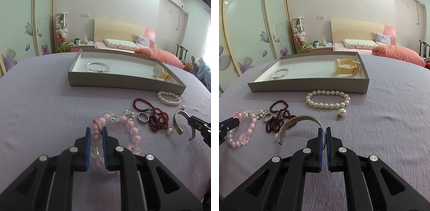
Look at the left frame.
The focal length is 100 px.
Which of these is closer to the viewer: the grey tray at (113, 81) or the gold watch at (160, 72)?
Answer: the grey tray
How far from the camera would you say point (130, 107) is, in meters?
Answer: 0.182m
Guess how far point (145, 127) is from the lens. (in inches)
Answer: 6.1in
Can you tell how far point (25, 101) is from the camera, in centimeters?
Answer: 15.9cm
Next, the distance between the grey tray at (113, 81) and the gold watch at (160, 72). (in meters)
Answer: 0.180m
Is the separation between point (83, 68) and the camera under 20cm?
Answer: no
